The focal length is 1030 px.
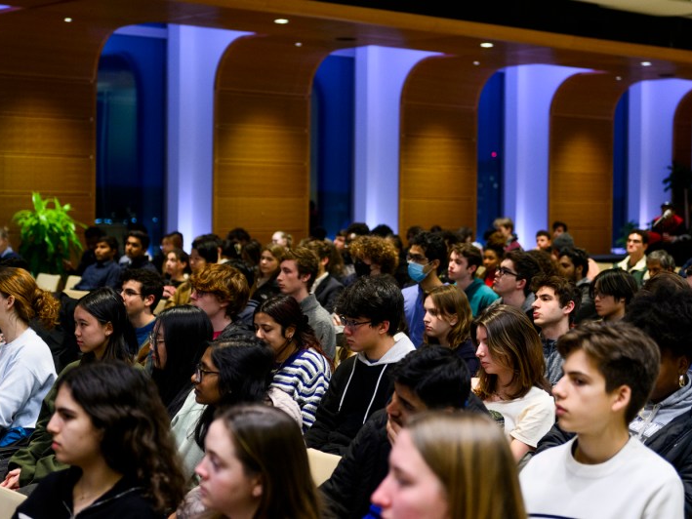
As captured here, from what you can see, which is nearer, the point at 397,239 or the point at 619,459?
the point at 619,459

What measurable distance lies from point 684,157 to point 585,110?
3121mm

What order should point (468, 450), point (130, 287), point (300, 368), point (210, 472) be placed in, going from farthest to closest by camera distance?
point (130, 287), point (300, 368), point (210, 472), point (468, 450)

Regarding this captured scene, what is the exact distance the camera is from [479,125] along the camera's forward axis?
17.3 m

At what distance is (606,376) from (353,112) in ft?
43.7

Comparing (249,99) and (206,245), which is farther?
(249,99)

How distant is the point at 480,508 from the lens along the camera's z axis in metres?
1.84

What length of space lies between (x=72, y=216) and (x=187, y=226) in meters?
1.79

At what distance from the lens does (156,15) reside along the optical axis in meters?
10.9

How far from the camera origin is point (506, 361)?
4017 mm

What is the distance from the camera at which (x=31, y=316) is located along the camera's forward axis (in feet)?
17.4

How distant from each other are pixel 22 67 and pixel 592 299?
7.98 metres

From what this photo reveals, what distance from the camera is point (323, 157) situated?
1565 cm

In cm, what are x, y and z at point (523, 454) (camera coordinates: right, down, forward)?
(65, 71, 377)

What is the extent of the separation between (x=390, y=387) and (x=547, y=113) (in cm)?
1419

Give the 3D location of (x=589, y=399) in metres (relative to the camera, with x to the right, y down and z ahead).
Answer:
(0.60, 0.35, 2.55)

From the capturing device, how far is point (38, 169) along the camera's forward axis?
40.3ft

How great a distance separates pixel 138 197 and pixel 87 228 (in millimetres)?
1792

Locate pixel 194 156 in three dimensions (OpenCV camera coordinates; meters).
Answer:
(-2.05, -1.40, 13.88)

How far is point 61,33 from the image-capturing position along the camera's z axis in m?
11.9

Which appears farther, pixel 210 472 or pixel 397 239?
pixel 397 239

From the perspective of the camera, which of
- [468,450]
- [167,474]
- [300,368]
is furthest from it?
[300,368]

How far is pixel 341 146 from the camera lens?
15758 millimetres
